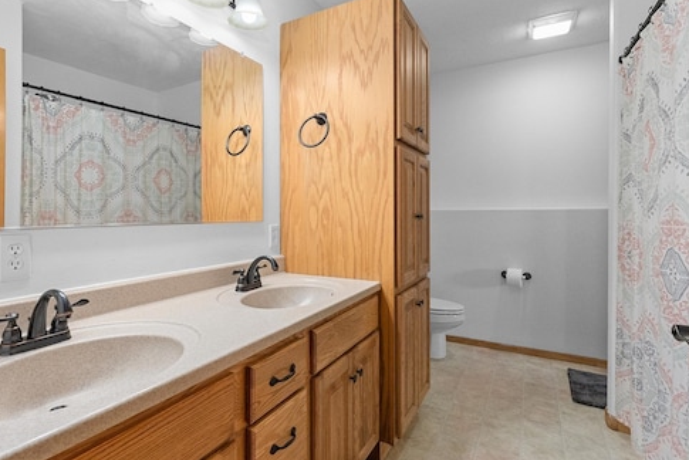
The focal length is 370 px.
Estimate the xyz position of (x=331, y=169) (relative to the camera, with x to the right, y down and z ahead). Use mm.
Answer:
(-70, -288, 1754)

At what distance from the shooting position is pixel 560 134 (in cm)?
312

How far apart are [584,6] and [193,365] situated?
3.01 m

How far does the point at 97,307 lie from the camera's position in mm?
1037

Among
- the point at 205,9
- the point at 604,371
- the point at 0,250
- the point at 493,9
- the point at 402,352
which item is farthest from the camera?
the point at 604,371

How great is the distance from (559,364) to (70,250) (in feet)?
10.7

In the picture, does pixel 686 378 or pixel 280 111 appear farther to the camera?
pixel 280 111

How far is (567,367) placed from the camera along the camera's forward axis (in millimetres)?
2976

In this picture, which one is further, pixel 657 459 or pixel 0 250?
pixel 657 459

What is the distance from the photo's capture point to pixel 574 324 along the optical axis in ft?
10.0

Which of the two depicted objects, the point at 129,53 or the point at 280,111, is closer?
the point at 129,53

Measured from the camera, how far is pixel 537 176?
3194mm

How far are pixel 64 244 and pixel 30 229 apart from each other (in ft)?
0.31

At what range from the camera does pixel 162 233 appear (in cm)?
131

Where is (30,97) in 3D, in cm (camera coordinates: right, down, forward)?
(-87, -37, 94)

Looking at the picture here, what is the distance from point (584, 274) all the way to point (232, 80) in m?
2.87

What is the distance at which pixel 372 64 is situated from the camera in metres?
1.65

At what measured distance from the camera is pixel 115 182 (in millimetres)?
1165

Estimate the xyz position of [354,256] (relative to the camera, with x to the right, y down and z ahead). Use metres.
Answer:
(0.03, 0.12, 1.72)

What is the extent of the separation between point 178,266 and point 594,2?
2.85 metres

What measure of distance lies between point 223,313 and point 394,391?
0.97 metres

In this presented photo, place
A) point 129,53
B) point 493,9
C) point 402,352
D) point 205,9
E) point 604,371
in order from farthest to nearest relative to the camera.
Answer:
point 604,371
point 493,9
point 402,352
point 205,9
point 129,53

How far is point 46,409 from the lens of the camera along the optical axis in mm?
737
